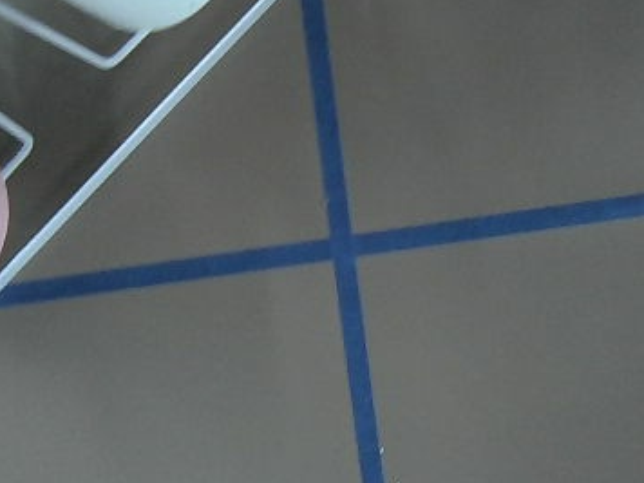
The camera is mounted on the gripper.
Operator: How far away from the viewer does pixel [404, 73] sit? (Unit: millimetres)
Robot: 368 millimetres.
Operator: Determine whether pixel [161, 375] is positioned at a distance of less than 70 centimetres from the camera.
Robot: Yes.
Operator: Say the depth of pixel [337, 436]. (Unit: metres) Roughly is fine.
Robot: 0.37 metres.
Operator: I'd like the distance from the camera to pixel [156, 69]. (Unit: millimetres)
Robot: 370 millimetres.
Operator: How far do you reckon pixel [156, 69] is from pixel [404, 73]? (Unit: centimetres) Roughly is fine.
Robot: 11 centimetres.
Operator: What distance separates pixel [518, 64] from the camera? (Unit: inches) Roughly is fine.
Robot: 14 inches.
